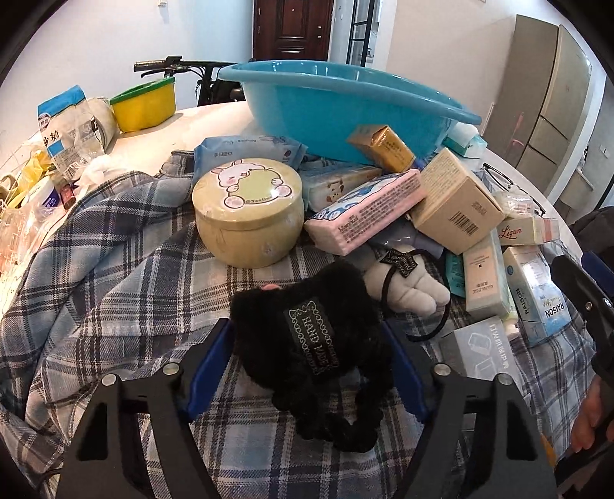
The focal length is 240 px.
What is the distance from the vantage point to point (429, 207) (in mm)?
130

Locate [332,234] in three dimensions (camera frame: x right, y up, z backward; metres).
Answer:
(0.013, 0.013, -0.121)

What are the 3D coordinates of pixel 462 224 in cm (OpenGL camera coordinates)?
(10.1, 2.2, -12.7)

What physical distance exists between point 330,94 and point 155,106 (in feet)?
1.205

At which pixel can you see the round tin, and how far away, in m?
[246,211], 0.117 m

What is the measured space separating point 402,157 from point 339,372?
0.476 ft

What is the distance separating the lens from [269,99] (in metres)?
0.191

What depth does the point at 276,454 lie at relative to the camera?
3.31 inches

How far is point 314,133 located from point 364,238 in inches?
5.49

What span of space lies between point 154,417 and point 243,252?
10.2 cm

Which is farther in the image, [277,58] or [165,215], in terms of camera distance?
[277,58]

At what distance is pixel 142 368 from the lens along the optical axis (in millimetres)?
95

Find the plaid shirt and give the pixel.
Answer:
(127, 269)

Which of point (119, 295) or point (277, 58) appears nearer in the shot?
point (119, 295)

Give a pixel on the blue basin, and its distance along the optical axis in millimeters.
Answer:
[338,111], 171 millimeters

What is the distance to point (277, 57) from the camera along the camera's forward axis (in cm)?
274.5

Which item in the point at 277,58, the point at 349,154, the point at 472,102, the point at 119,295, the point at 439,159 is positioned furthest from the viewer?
the point at 277,58

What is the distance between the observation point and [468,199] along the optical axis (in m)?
0.113

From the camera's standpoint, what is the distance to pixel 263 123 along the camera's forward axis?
9.30 inches

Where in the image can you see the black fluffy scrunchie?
(311, 346)

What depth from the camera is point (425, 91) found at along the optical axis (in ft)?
0.937
